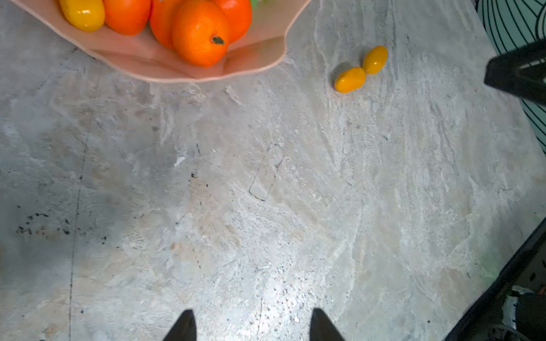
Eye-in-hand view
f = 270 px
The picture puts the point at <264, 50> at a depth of 21.7 centimeters.
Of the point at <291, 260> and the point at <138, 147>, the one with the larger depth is the point at <291, 260>.
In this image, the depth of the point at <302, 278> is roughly 25.7 centimeters.
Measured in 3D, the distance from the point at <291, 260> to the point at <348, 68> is 21.6 centimeters.
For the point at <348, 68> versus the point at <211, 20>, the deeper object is the point at <348, 68>.
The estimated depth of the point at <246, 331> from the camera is 22.8 centimeters.
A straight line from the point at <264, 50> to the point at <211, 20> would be 5.0 centimeters long.
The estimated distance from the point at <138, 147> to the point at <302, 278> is 18.3 centimeters.
